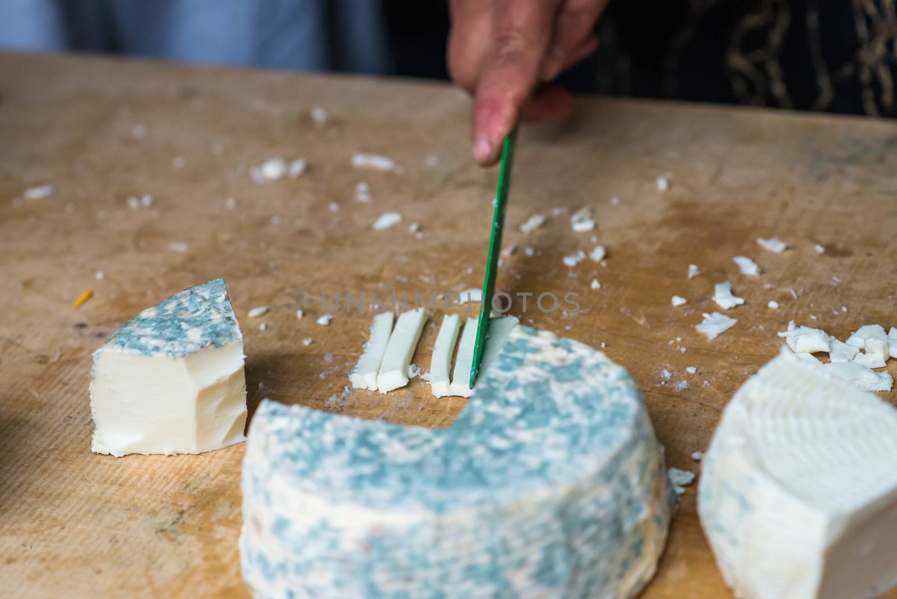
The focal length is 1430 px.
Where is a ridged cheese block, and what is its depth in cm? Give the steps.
Position in the image: (171, 377)
Endpoints: (114, 455), (229, 300)
Span in pixels = sqrt((229 - 114)**2 + (455 - 300)**2) = 193 px
True span ~ 8.8 cm
Depth = focal length * true span / span in pixels = 1430 * 8.8 / 193 = 65.2 cm
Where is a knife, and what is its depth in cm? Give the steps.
Position in the image: (493, 252)
Endpoints: (472, 386), (515, 127)
Span in pixels = sqrt((515 - 472)**2 + (386 - 127)**2) = 263 px
True span ~ 12.9 cm
Depth = focal length * true span / span in pixels = 1430 * 12.9 / 263 = 70.1 cm
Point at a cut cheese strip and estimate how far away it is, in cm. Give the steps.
Position in the image: (400, 350)
Endpoints: (384, 392), (416, 309)
Span in pixels = sqrt((416 - 384)**2 + (392 - 309)**2) = 89 px
True span ~ 4.4 cm
Depth = focal length * true span / span in pixels = 1430 * 4.4 / 89 = 70.7 cm
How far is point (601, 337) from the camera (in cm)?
72.1
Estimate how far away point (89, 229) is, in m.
0.841
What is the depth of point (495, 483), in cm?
56.1
